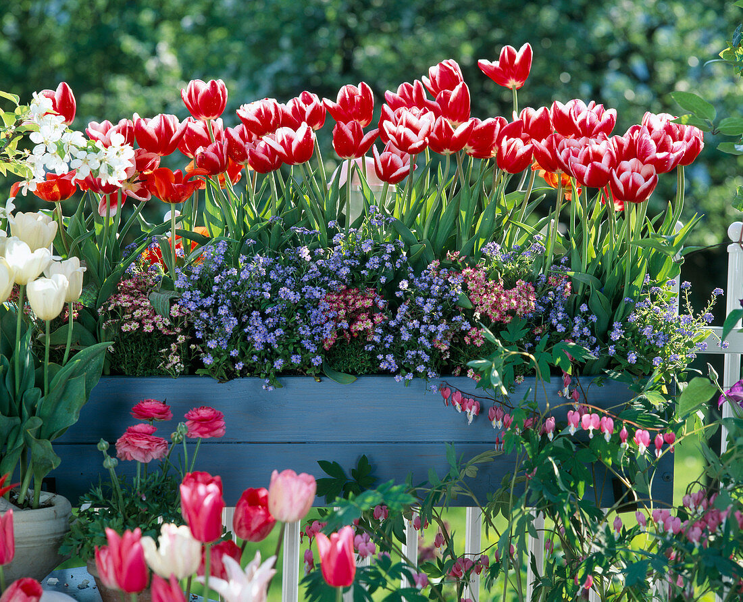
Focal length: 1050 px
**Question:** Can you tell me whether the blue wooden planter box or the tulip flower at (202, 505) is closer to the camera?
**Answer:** tulip flower

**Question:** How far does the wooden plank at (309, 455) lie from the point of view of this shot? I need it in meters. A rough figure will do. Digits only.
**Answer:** 1.4

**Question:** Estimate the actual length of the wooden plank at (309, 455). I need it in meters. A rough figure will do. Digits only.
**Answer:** 0.8

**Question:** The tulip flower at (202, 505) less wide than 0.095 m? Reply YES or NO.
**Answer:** YES

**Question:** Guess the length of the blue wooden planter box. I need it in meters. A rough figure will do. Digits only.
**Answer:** 0.8

